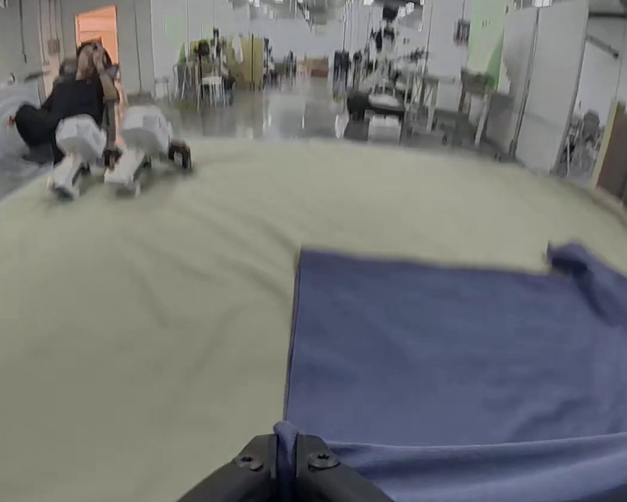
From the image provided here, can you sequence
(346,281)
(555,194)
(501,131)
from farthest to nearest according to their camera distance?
(501,131)
(555,194)
(346,281)

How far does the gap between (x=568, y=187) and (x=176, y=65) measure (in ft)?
22.242

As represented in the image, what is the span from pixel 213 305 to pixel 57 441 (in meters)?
0.221

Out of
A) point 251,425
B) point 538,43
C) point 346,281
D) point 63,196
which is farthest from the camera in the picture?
point 538,43

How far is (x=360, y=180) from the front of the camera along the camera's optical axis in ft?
2.499

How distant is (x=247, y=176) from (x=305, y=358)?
0.537m

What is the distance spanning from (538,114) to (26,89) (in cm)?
425.0

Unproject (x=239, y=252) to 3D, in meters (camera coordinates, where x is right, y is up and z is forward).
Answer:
(-0.104, -0.001, 0.469)

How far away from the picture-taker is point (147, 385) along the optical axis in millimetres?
266

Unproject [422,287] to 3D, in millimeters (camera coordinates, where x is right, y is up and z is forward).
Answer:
(141, -45, 423)

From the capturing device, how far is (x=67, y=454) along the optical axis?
0.191 meters

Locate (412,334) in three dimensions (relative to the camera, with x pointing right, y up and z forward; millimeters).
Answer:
(108, -88, 348)

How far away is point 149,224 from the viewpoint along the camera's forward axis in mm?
534

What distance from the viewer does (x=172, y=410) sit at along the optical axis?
247 millimetres

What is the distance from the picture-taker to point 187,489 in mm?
189

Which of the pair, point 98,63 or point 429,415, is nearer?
point 429,415

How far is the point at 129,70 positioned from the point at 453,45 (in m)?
5.908

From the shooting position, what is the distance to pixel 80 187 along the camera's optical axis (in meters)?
0.704

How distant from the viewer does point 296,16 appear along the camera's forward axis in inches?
219.79

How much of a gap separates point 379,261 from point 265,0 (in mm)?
6935

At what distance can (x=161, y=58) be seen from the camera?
5560 mm
